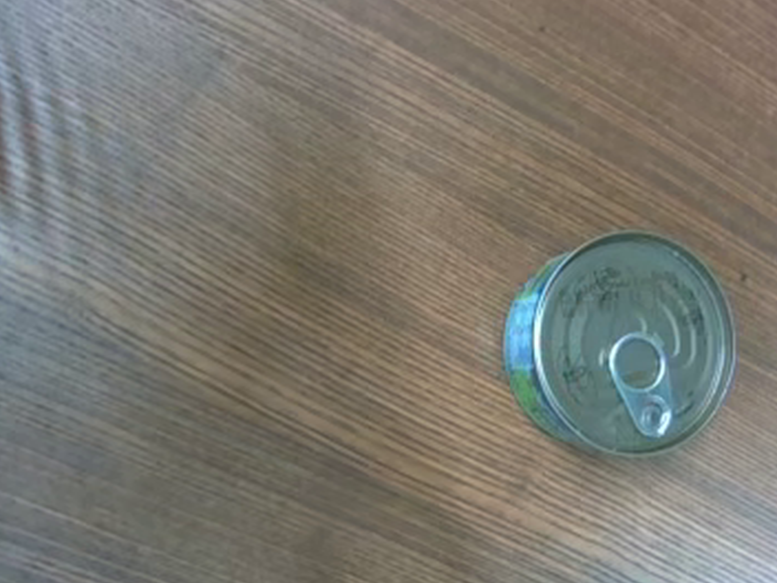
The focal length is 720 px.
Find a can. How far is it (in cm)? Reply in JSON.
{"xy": [619, 336], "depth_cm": 24.2}
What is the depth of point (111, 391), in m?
0.230
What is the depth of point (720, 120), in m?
0.288
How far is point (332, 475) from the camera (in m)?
0.247
